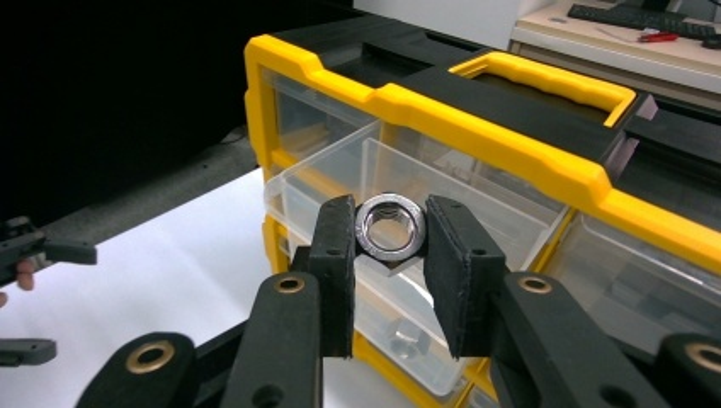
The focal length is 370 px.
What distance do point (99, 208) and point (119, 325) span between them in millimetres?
1218

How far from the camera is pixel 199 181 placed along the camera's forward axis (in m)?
1.59

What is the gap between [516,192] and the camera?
0.20 metres

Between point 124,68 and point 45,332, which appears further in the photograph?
point 124,68

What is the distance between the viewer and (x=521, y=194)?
0.20 meters

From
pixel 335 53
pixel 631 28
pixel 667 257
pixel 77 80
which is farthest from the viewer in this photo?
pixel 631 28

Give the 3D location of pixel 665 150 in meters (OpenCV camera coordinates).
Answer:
(0.161, -0.028, 0.192)

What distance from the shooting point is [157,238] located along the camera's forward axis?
0.54m

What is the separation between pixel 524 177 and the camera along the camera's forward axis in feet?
0.60

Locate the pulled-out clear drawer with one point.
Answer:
(476,199)

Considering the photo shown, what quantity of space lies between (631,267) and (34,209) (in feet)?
5.11

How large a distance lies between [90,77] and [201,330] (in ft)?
3.59

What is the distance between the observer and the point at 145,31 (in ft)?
3.91

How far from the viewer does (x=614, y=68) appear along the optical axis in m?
1.08

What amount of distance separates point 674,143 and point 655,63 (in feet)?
3.58

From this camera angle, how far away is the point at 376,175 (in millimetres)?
233

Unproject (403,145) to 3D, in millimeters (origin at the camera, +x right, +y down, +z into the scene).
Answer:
(28, -38, 238)

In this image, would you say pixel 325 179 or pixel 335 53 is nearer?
pixel 325 179

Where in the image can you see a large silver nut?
[388, 226]
